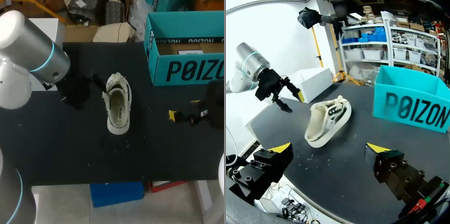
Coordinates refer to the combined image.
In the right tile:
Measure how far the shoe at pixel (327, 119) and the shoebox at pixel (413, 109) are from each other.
around 32.6 centimetres
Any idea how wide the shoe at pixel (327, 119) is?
around 13.9 centimetres
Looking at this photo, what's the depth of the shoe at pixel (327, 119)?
around 34.5 centimetres
